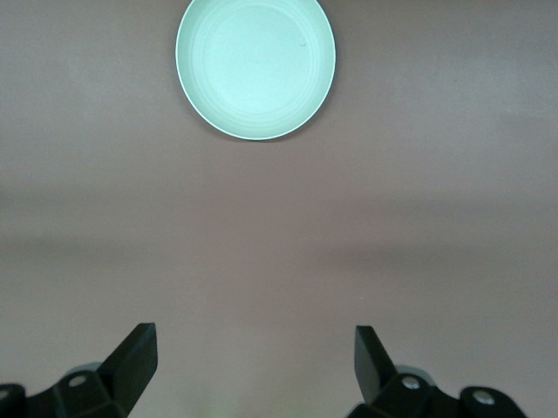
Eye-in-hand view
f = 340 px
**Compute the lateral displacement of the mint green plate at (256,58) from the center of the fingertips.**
left by 22 millimetres

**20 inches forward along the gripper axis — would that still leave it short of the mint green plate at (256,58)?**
nope

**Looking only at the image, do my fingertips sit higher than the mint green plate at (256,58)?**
nope

